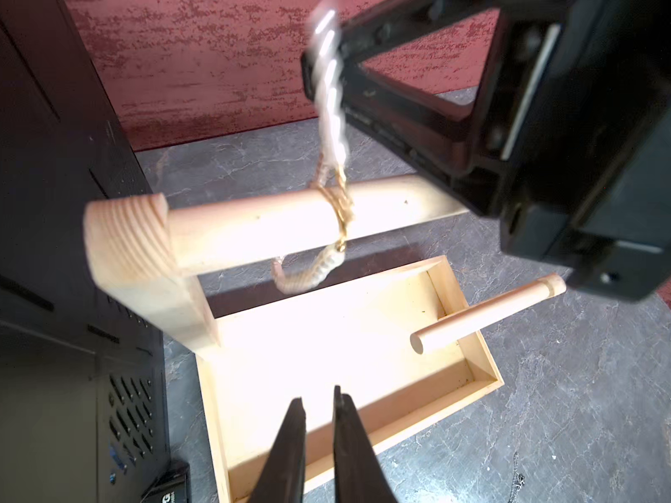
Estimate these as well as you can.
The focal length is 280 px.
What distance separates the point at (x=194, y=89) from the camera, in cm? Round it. 32 cm
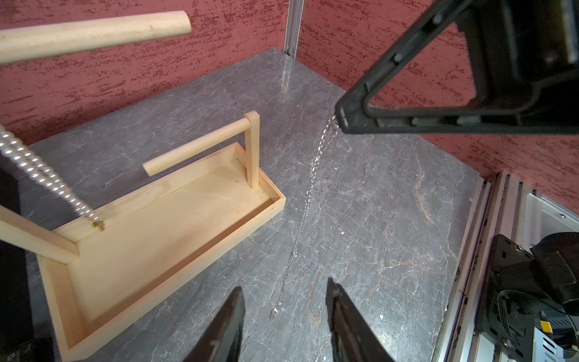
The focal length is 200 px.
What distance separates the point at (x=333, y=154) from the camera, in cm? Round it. 47 cm
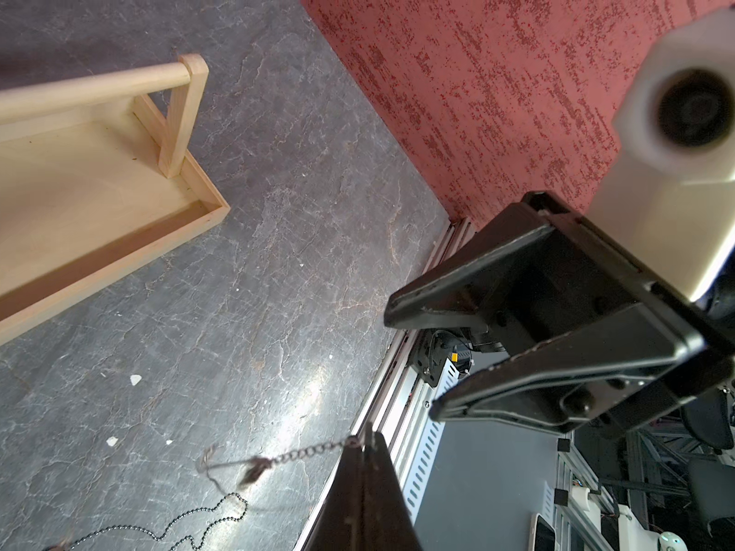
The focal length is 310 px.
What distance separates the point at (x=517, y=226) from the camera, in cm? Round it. 14 cm
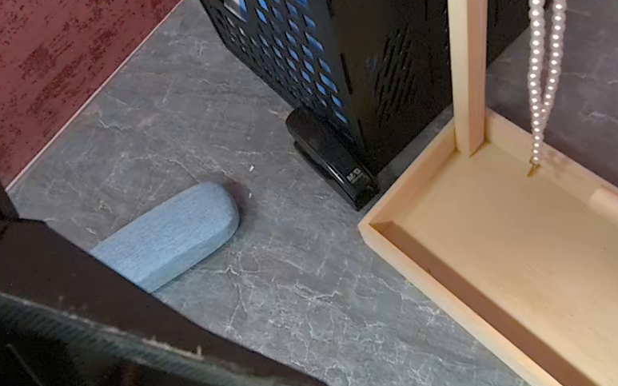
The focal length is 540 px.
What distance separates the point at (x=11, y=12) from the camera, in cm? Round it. 62 cm
